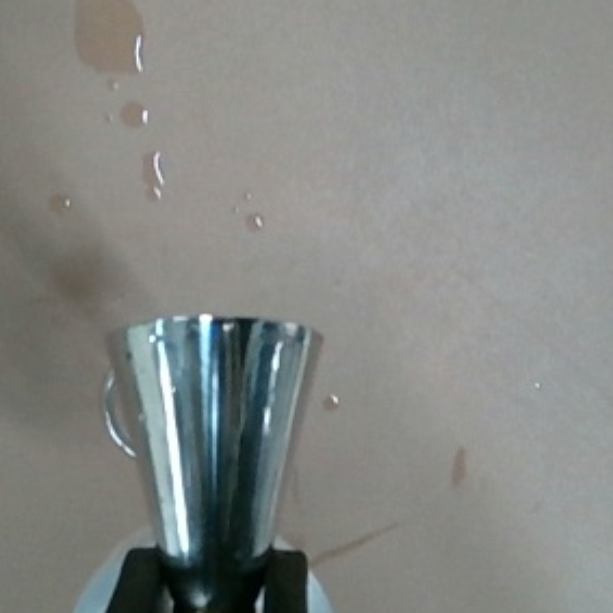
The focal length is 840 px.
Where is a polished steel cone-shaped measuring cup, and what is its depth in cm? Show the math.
Pixel: (204, 388)
Endpoints: (193, 605), (216, 318)
Apparent span = √((216 − 193)² + (605 − 318)²) = 288 px
Physical span ≈ 4.9 cm
Distance = focal length × physical span ÷ apparent span = 840 × 4.9 ÷ 288 = 14.3 cm
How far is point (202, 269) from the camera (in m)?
0.332
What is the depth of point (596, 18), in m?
0.307
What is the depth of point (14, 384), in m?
0.344
